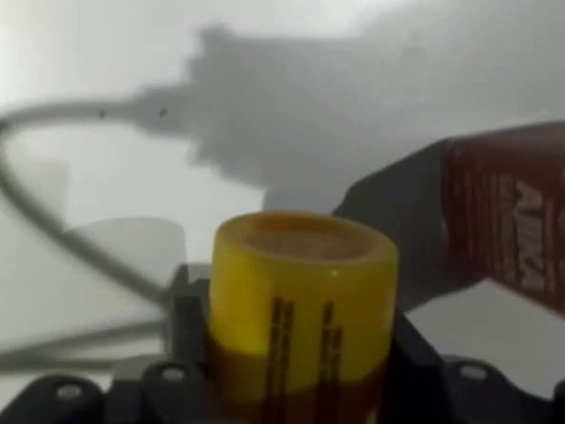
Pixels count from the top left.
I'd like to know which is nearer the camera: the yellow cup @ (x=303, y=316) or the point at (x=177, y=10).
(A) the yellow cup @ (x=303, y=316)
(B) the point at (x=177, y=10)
A
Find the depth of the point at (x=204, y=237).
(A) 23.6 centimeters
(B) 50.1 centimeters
A
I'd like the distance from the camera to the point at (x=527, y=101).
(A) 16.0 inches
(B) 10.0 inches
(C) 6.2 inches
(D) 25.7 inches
B
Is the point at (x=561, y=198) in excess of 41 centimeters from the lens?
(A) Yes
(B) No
B
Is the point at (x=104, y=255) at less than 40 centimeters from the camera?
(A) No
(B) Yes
B
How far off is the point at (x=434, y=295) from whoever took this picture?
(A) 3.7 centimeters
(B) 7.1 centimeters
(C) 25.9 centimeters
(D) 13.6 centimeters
C
